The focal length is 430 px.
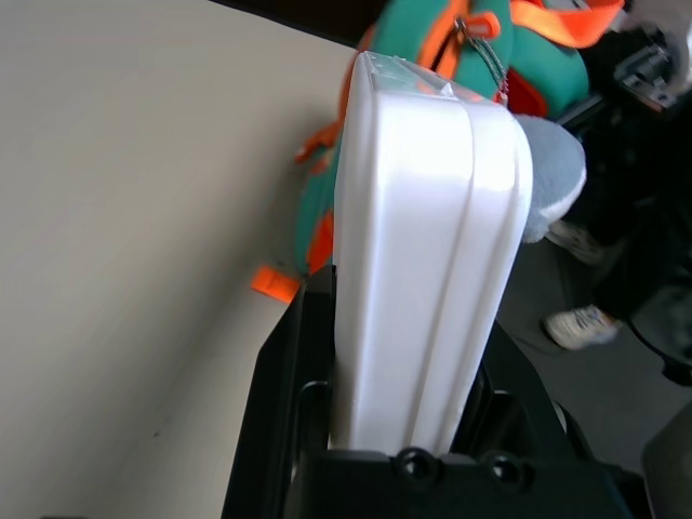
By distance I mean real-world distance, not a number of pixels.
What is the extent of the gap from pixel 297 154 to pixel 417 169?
1.419ft

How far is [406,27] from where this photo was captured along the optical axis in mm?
226

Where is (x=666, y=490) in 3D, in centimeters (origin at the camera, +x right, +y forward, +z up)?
(27.2, 36.0, -19.4)

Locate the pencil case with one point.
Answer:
(428, 250)

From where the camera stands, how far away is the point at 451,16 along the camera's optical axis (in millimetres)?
222

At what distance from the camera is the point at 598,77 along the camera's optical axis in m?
0.297

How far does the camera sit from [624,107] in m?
0.303

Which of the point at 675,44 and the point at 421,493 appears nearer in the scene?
the point at 421,493

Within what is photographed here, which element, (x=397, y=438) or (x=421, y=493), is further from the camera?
(x=397, y=438)

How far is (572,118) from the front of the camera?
1.002 ft

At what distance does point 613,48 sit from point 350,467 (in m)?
0.344

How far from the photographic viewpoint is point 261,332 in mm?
362

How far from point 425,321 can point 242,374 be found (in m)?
0.290

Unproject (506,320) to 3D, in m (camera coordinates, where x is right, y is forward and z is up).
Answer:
(0.551, 1.464, -0.202)

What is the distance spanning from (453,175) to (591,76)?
30.4 centimetres

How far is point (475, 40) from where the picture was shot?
22.2 centimetres

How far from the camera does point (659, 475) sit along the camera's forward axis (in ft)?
1.212
